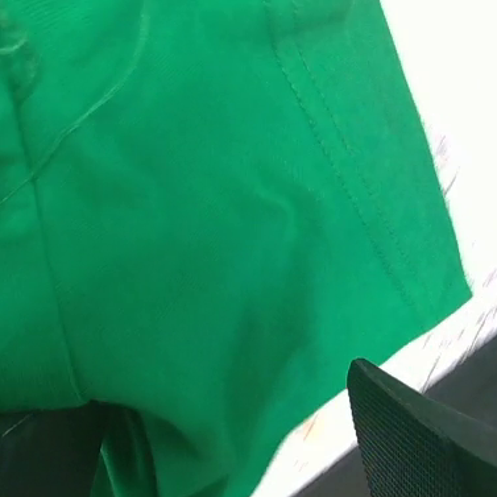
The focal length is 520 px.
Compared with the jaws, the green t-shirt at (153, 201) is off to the left.
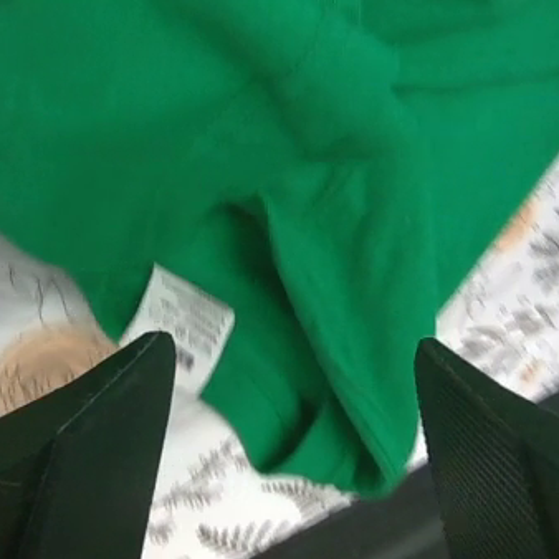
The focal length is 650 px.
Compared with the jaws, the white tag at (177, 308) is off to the left.
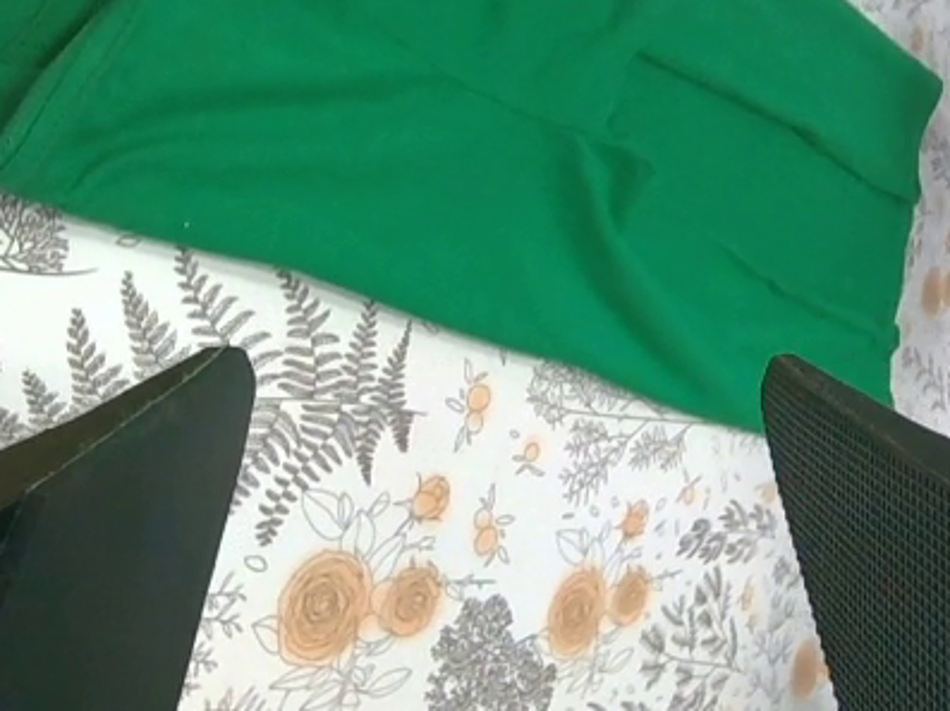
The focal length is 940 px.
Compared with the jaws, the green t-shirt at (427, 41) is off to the left.
